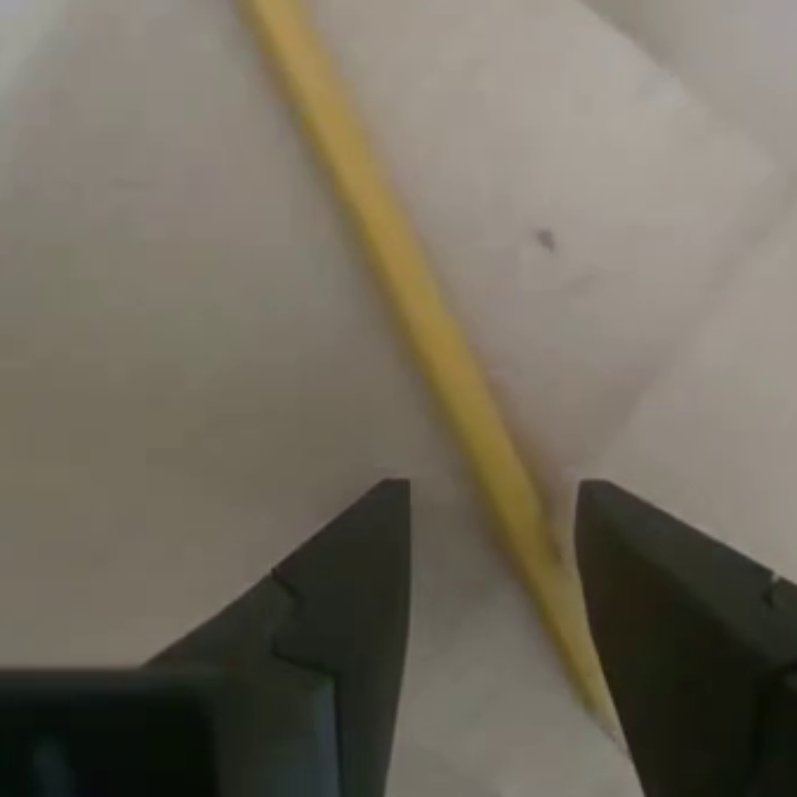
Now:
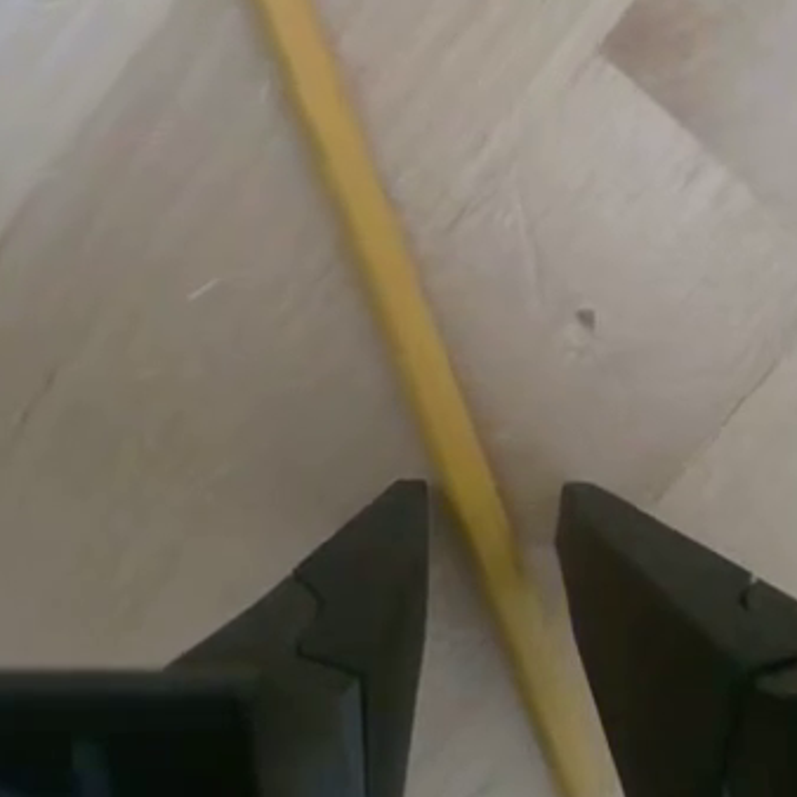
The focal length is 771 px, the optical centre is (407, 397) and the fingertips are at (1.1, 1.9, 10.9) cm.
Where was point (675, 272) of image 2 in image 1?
[635, 187]
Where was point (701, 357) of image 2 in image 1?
[657, 270]
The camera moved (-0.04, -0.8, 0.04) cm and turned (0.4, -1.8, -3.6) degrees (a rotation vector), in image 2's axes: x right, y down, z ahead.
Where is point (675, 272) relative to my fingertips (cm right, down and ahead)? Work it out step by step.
Same point in image 1: (635, 187)
Lens distortion: small
Without the rotation = (635, 187) rotated by (-0.4, 1.8, 3.6) degrees = (674, 206)
Shift in y = 206 - 272 = -66 px
Pixels from centre = 206 - 397 = -191 px
Depth = (focal length * move down - pixels from centre * move ahead) / shift = (771 * (-0.8) - (-191) * 0.04) / (-66) = (-616.8 - (-7.64)) / (-66) = -609.16 / (-66) = 9.2 cm
Right of the camera = (x - centre x) * depth / focal length = (675 - 407) * 9.2 / 771 = 3.2 cm
Down from the camera = (y - centre y) * depth / focal length = (272 - 397) * 9.2 / 771 = -1.5 cm
From the fingertips = (right, down, depth) - fingertips = (3.2, -1.5, 9.2) - (1.1, 1.9, 10.9) = (2.1, -3.4, -1.7) cm
Between the fingers? no
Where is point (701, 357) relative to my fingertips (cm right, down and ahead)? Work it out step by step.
Same point in image 1: (657, 270)
Lens distortion: small
Without the rotation = (657, 270) rotated by (-0.4, 1.8, 3.6) degrees = (691, 291)
Shift in y = 291 - 357 = -66 px
Pixels from centre = 291 - 397 = -106 px
Depth = (focal length * move down - pixels from centre * move ahead) / shift = (771 * (-0.8) - (-106) * 0.04) / (-66) = (-616.8 - (-4.24)) / (-66) = -612.56 / (-66) = 9.3 cm
Right of the camera = (x - centre x) * depth / focal length = (701 - 407) * 9.3 / 771 = 3.5 cm
Down from the camera = (y - centre y) * depth / focal length = (357 - 397) * 9.3 / 771 = -0.5 cm
From the fingertips = (right, down, depth) - fingertips = (3.5, -0.5, 9.3) - (1.1, 1.9, 10.9) = (2.4, -2.4, -1.6) cm
Between the fingers? no
